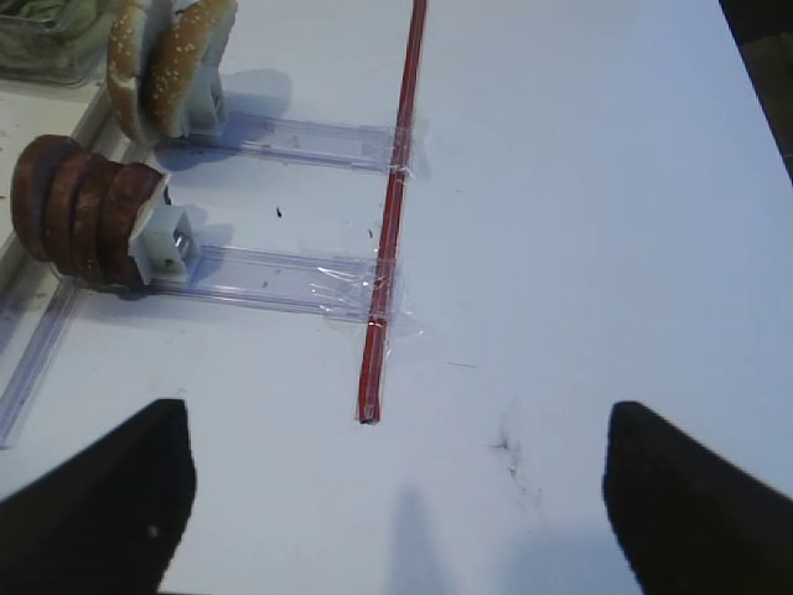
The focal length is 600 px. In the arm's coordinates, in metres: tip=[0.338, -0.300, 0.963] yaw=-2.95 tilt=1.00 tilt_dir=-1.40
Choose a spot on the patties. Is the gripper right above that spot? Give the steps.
Patties: pixel (81, 205)
Where the gripper would land: (380, 587)
Gap right in the picture ≈ -0.144 m
Gap up in the picture ≈ 0.151 m
Picture right, in the arm's axes = (cos(yaw), sin(yaw)) = (cos(-2.95), sin(-2.95)) = (-0.982, -0.190)
Picture up, in the arm's axes = (-sin(yaw), cos(yaw)) = (0.190, -0.982)
Move = gap right × picture right + gap up × picture up = -0.144 × (-0.982, -0.190) + 0.151 × (0.190, -0.982) = (0.170, -0.121) m
Goal = tip + move = (0.338, -0.300) + (0.170, -0.121) = (0.508, -0.421) m
Distance to move = √(0.170² + (-0.121)²) = 0.209 m
Lined up (within 0.02 m)? 0.209 ≥ 0.02, so no
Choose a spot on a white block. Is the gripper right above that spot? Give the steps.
White block: pixel (162, 243)
Where the gripper would land: (380, 587)
Gap right in the picture ≈ -0.112 m
Gap up in the picture ≈ 0.148 m
Picture right, in the arm's axes = (cos(yaw), sin(yaw)) = (cos(-2.95), sin(-2.95)) = (-0.982, -0.190)
Picture up, in the arm's axes = (-sin(yaw), cos(yaw)) = (0.190, -0.982)
Move = gap right × picture right + gap up × picture up = -0.112 × (-0.982, -0.190) + 0.148 × (0.190, -0.982) = (0.138, -0.124) m
Goal = tip + move = (0.338, -0.300) + (0.138, -0.124) = (0.476, -0.424) m
Distance to move = √(0.138² + (-0.124)²) = 0.186 m
Lined up (within 0.02 m)? 0.186 ≥ 0.02, so no
